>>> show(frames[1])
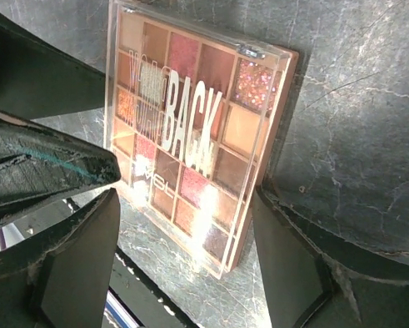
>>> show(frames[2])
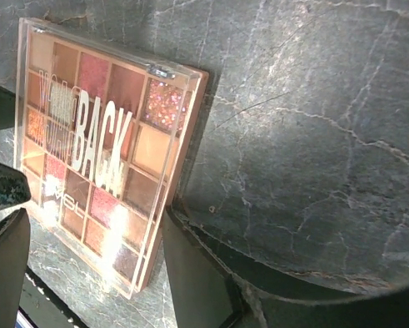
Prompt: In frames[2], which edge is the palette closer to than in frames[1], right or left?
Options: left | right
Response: left

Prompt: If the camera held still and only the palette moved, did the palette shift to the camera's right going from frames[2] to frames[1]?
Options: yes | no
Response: yes

